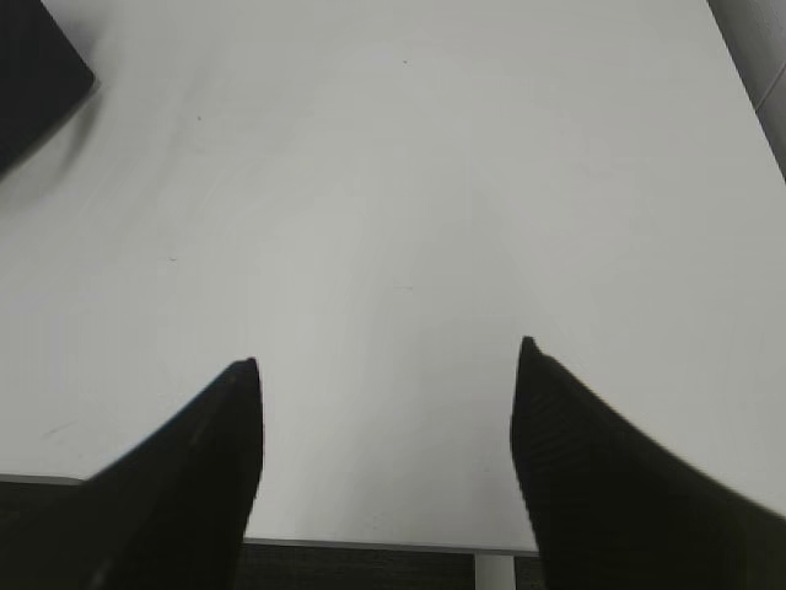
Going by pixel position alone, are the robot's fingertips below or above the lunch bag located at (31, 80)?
In the photo, the robot's fingertips are below the lunch bag located at (31, 80).
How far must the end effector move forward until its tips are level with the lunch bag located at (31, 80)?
Approximately 35.6 centimeters.
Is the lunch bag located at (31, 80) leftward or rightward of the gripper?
Should be left.
